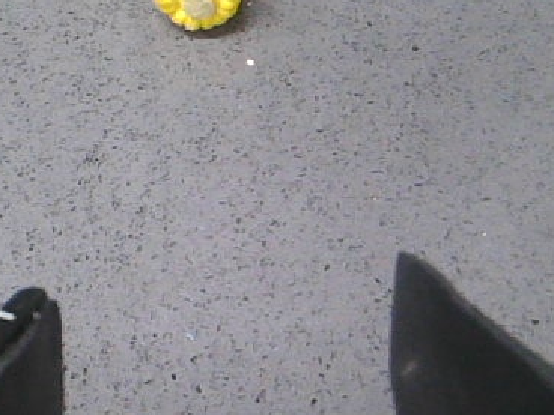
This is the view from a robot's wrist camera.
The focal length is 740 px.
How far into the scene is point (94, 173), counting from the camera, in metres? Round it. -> 0.32
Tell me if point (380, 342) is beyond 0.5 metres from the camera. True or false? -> false
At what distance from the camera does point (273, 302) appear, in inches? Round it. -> 12
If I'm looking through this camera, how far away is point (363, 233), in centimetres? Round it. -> 31
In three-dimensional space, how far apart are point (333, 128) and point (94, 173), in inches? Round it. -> 4
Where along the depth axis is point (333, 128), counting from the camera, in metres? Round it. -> 0.34
